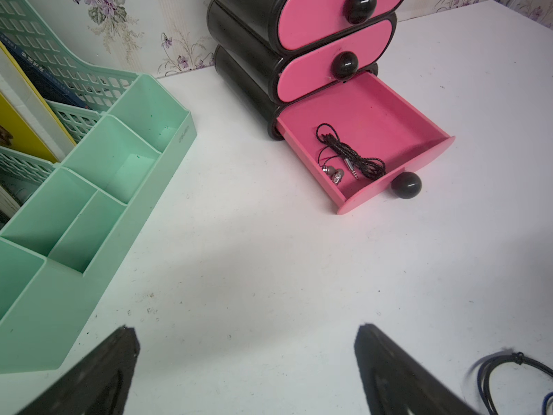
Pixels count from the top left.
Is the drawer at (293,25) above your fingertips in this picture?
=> yes
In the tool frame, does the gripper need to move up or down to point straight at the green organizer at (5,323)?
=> down
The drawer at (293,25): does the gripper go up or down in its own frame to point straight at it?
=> up
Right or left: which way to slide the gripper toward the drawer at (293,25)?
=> right
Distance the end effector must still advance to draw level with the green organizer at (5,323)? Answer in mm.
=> 54
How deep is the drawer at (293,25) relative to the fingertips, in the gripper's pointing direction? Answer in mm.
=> 217
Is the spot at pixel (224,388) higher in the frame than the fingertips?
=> no
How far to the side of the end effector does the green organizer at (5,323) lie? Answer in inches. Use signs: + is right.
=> -7.0
